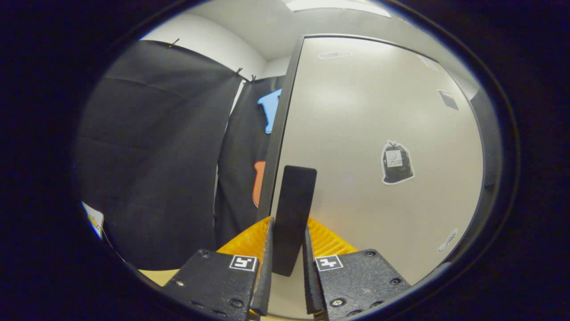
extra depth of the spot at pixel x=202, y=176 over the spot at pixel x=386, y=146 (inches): 24.9
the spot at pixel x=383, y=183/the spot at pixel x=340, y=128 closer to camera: spot at pixel x=383, y=183
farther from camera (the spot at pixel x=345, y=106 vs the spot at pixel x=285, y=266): spot at pixel x=345, y=106
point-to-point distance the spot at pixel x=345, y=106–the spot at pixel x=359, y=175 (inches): 3.8
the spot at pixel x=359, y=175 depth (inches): 5.4
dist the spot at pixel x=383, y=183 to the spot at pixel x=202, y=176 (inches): 35.0
